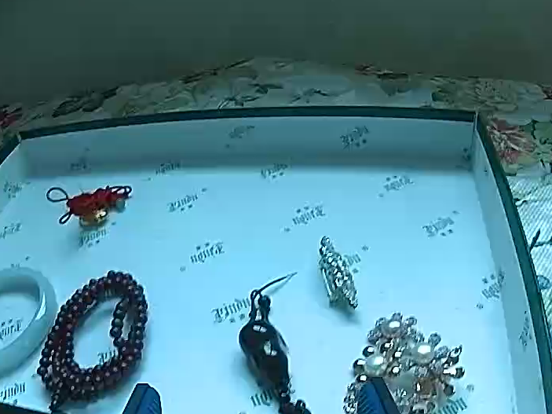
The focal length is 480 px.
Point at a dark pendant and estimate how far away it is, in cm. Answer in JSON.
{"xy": [266, 349], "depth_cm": 19.7}
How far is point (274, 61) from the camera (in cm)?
42.6
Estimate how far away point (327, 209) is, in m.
0.268
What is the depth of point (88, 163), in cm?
33.3
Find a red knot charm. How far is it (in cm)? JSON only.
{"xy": [91, 204], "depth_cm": 28.2}
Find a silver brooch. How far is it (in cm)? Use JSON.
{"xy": [337, 274], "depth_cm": 22.5}
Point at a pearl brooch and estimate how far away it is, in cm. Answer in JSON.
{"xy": [411, 357], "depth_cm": 18.5}
